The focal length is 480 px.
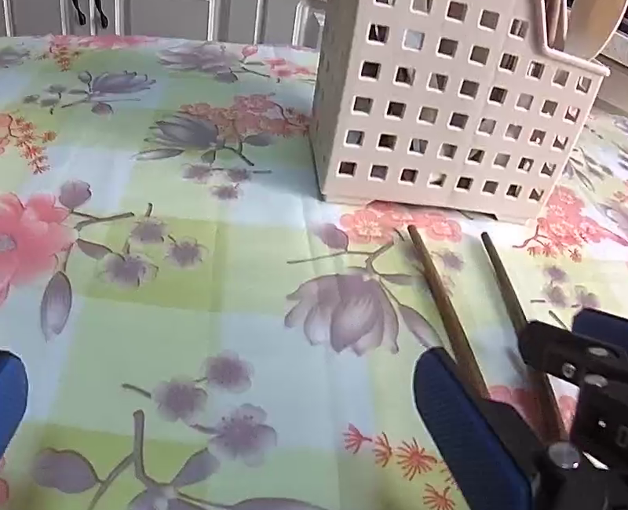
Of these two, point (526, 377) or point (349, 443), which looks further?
point (526, 377)

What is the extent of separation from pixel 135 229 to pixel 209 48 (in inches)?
10.46

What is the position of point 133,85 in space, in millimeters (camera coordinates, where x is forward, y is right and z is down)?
(330, -133, -128)

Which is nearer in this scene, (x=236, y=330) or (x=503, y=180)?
(x=236, y=330)

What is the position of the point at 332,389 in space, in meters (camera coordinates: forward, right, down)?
(0.176, 0.008, 0.050)

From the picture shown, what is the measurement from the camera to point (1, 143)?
250 millimetres

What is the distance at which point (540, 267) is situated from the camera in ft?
0.84

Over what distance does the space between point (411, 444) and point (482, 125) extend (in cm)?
15.9

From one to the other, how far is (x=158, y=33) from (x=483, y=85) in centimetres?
78.7

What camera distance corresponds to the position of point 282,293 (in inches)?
8.12

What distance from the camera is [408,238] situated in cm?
25.2

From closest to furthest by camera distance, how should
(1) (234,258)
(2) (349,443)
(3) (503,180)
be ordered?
(2) (349,443) → (1) (234,258) → (3) (503,180)

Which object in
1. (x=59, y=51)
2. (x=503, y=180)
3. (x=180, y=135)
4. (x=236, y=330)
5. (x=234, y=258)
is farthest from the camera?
(x=59, y=51)

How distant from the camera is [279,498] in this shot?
141 millimetres

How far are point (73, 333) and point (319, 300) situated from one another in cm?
10.2

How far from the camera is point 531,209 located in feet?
0.90

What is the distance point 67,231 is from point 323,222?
0.13m

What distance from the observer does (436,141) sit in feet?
0.78

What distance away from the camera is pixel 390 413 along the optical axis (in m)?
0.17

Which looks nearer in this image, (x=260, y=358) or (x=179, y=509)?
(x=179, y=509)

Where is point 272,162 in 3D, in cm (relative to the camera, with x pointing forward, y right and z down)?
(28.2, -2.4, -5.5)

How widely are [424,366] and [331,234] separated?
0.13 m

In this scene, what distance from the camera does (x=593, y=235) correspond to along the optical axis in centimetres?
29.6
